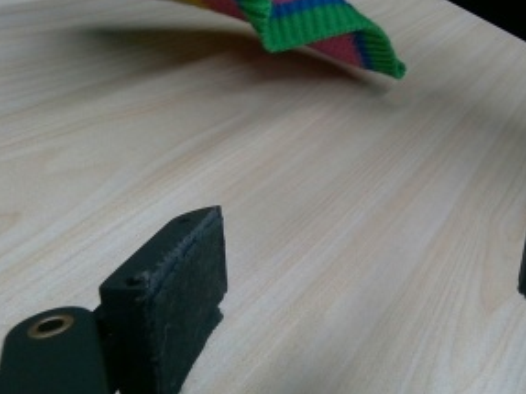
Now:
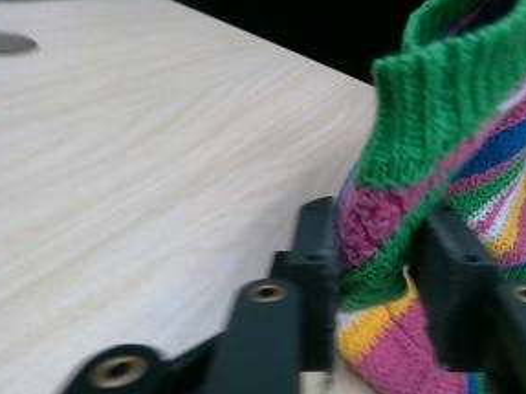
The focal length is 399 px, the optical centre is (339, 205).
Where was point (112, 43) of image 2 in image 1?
out of view
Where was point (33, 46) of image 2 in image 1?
out of view
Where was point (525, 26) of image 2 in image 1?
out of view
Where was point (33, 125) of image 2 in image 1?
out of view
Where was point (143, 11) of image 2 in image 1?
out of view
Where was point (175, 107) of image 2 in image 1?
out of view
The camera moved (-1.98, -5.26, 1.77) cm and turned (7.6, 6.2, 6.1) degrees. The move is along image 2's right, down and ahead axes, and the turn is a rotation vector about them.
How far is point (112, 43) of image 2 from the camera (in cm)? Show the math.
In image 1: out of view, so can't triangulate
Estimated depth ≈ 37.6 cm
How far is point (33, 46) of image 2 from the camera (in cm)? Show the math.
In image 1: out of view, so can't triangulate
Estimated depth ≈ 33.2 cm
